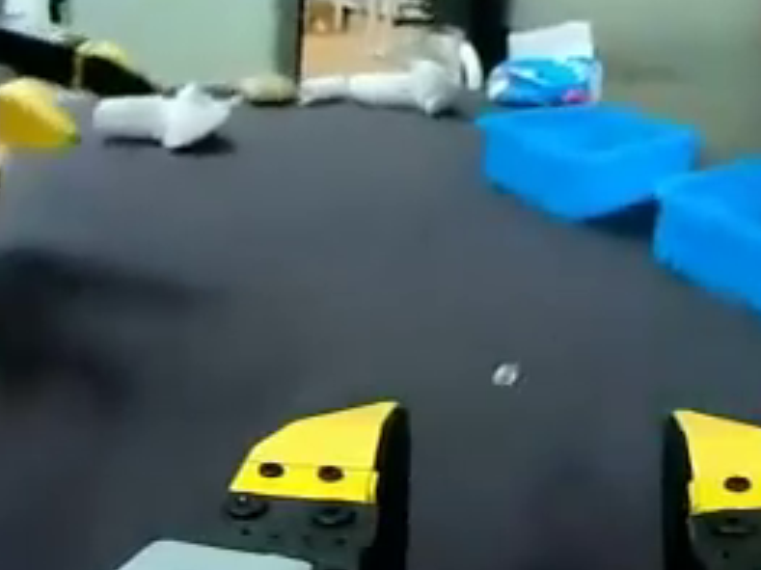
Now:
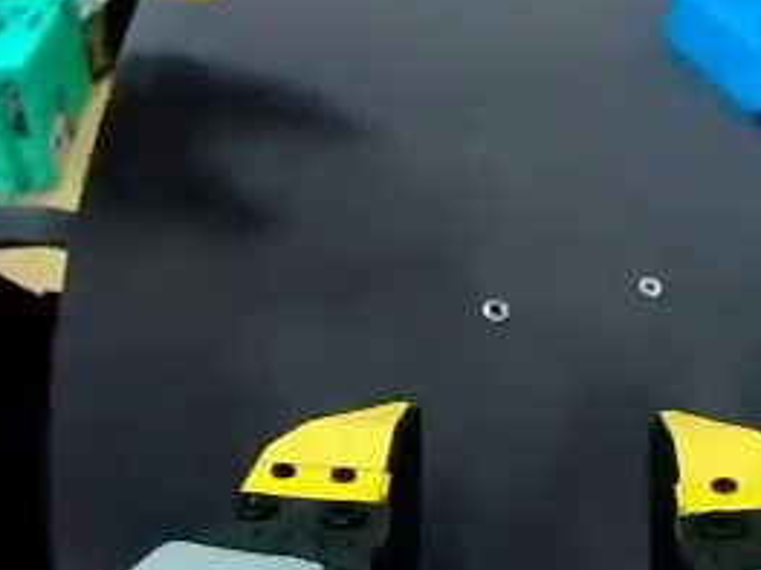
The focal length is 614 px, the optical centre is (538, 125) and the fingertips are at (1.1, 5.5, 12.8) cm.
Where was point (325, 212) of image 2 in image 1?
[191, 365]
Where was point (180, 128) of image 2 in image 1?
[46, 309]
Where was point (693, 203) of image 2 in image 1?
[534, 303]
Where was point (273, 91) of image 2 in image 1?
[126, 268]
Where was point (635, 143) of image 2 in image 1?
[469, 264]
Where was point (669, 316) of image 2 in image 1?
[531, 397]
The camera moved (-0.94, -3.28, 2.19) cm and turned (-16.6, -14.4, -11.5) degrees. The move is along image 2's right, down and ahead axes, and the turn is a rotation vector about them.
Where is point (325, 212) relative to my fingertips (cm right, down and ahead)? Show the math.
Same point in image 1: (191, 365)
Lens distortion: too large to triangulate
Depth by eye ≈ 25.5 cm
Right of the camera ≈ -9.3 cm
Down from the camera ≈ 3.8 cm
Offset = (right, down, depth) - fingertips = (-9.3, 3.8, 25.5) - (1.1, 5.5, 12.8) = (-10.4, -1.7, 12.7) cm
Is that point where the fingertips would close? no
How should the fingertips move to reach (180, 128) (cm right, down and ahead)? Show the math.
Same point in image 1: (46, 309)
Lens distortion: too large to triangulate
Depth by eye ≈ 27.4 cm
Right of the camera ≈ -18.2 cm
Down from the camera ≈ 0.1 cm
Offset = (right, down, depth) - fingertips = (-18.2, 0.1, 27.4) - (1.1, 5.5, 12.8) = (-19.3, -5.4, 14.6) cm
Is that point where the fingertips would close? no
